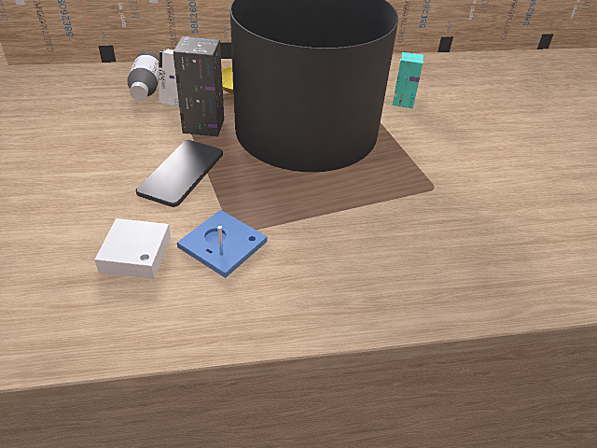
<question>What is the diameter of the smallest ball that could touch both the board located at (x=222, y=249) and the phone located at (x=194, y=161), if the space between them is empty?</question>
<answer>5.7 cm</answer>
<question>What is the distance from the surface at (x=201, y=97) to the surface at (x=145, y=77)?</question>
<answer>15.9 cm</answer>
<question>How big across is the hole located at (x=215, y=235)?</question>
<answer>2.9 cm</answer>
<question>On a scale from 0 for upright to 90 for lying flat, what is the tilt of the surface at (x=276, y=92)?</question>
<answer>0 deg</answer>
